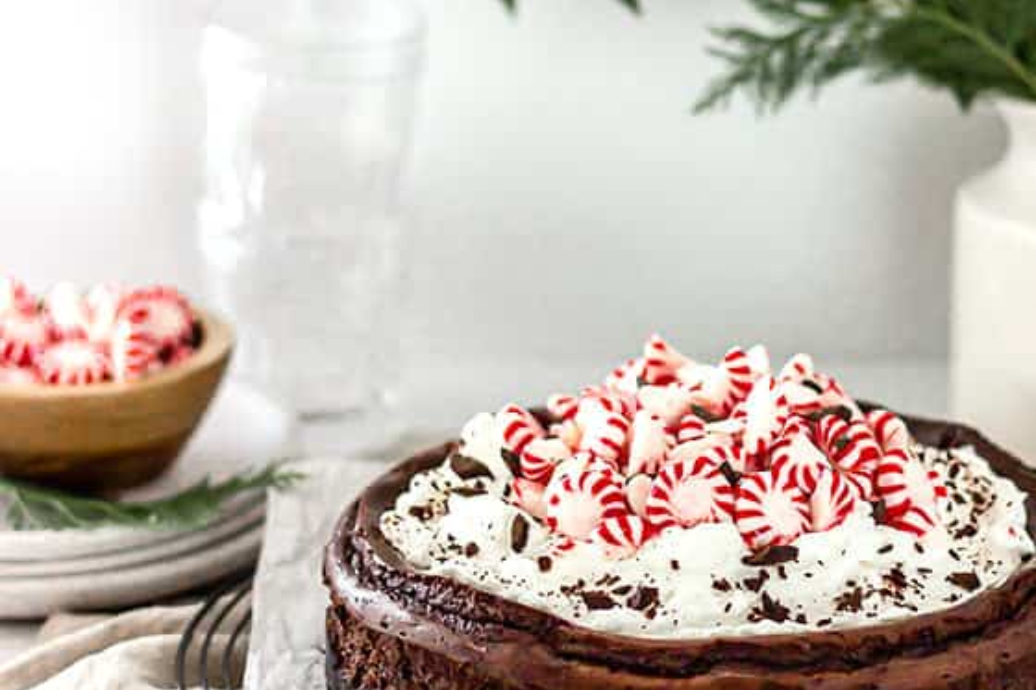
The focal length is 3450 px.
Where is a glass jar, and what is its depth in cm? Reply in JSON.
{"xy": [313, 193], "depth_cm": 133.5}
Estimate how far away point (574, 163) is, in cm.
142.7
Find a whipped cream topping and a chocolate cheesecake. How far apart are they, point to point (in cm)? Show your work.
Whipped cream topping: at (709, 552), depth ≈ 99.9 cm
Chocolate cheesecake: at (715, 600), depth ≈ 98.9 cm
Offset across the image ≈ 1.3 cm
Depth offset = 99.9 - 98.9 = 1.0 cm
Distance = √(offset across the image² + depth offset²) = √(1.3² + 1.0²) = 1.6 cm
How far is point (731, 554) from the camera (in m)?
0.999
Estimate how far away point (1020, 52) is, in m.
1.264
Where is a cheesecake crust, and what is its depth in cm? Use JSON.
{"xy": [718, 685], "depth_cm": 96.6}
